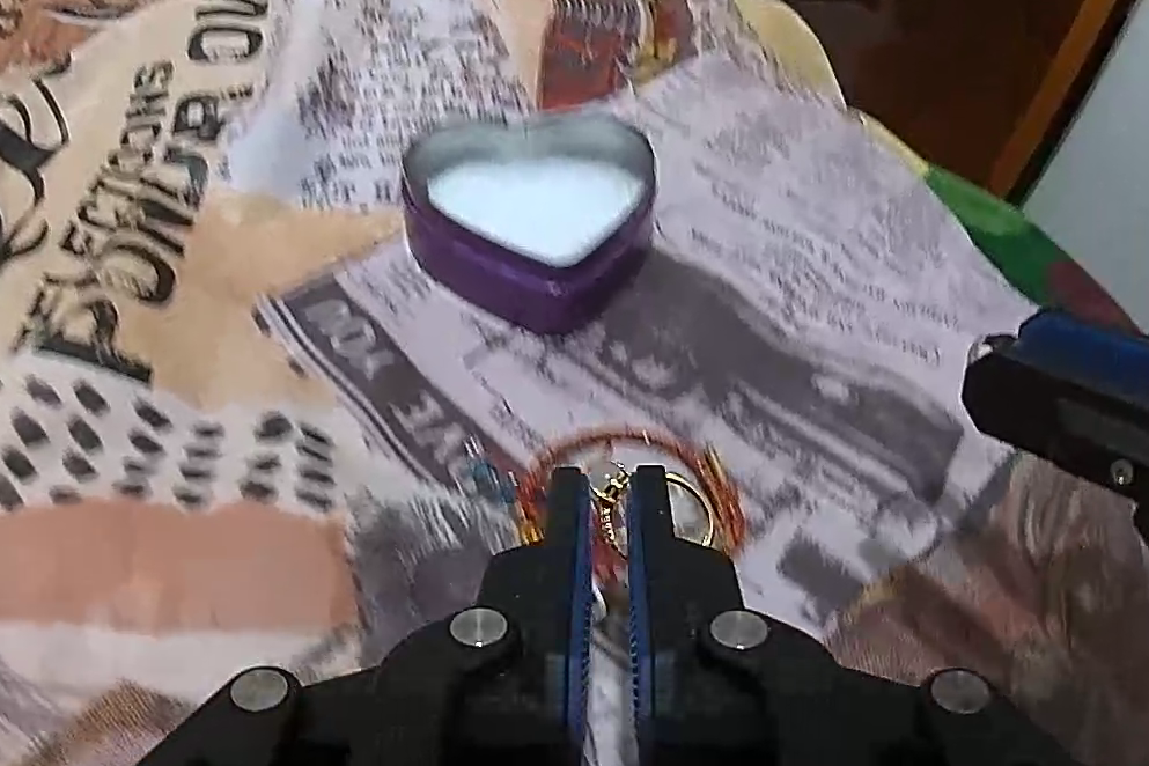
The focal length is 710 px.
<question>How wide should I open the fingers to get around the purple heart-shaped tin at x=530, y=214? Tell me briefly.</question>
<answer>Approximately 0.092 m.</answer>
<question>What's the camera's distance to the newspaper-print bedspread at x=132, y=407? Answer in a sentence.</question>
<answer>It's about 0.172 m away.</answer>
